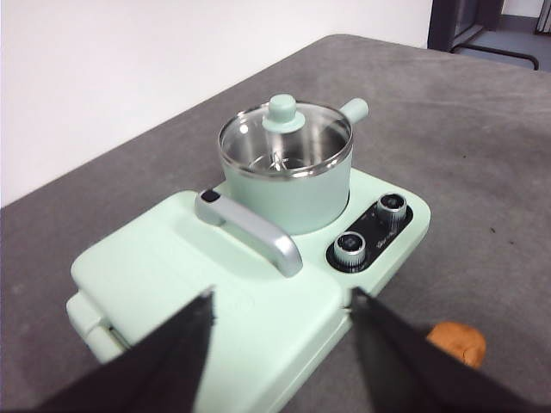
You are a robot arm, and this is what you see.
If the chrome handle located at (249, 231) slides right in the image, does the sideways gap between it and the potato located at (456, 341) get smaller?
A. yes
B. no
A

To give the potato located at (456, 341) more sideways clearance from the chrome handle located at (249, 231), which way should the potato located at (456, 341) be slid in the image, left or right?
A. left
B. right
B

